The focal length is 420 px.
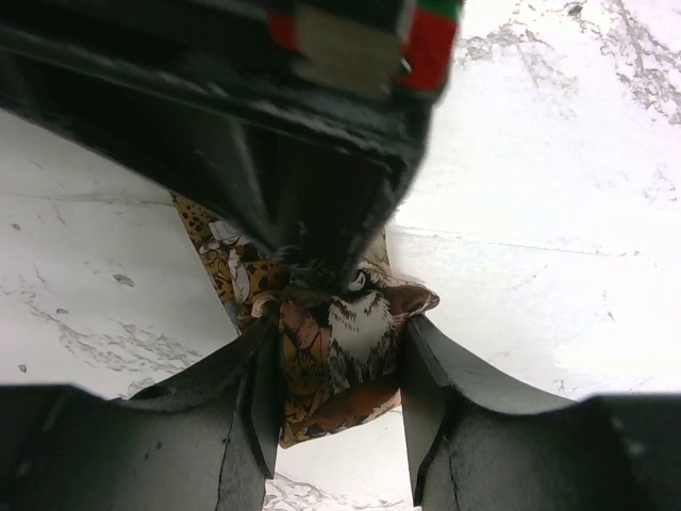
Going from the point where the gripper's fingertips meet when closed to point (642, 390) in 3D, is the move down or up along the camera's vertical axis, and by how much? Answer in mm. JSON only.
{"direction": "down", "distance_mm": 42}

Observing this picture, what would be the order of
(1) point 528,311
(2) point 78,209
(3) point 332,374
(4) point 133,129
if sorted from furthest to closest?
(1) point 528,311
(2) point 78,209
(3) point 332,374
(4) point 133,129

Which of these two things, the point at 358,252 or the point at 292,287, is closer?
the point at 358,252

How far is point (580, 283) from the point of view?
163 millimetres

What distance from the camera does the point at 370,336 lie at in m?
0.107

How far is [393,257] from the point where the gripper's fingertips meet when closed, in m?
0.027

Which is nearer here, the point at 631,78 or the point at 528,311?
the point at 631,78

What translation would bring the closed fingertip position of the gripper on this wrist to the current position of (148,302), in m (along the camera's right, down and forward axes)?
(-0.072, -0.002, 0.005)

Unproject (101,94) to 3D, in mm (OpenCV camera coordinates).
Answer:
(-42, -28, 71)

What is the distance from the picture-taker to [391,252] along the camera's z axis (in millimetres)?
152

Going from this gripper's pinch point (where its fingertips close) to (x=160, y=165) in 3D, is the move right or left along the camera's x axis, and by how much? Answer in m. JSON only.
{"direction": "left", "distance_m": 0.035}

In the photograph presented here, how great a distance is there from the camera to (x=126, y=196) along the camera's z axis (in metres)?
0.137

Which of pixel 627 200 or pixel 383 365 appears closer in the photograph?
pixel 383 365

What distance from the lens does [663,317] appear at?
0.173 meters

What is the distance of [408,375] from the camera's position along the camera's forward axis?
8.3cm

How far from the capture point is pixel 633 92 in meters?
0.134

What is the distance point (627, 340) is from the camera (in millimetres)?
177

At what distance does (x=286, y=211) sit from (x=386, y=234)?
0.069 metres

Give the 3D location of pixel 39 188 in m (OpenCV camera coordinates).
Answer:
(-0.099, -0.022, 0.134)

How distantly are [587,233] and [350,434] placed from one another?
129 millimetres

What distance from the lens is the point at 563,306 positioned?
16.7 cm

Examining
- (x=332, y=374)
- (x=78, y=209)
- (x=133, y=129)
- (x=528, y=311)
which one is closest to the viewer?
(x=133, y=129)

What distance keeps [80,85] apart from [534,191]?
13.5 centimetres

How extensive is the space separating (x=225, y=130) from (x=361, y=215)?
0.089ft

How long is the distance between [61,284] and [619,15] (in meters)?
0.204

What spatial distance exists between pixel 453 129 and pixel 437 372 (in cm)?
8.4

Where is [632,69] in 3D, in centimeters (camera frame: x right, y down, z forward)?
(9.1, -6.0, 13.1)
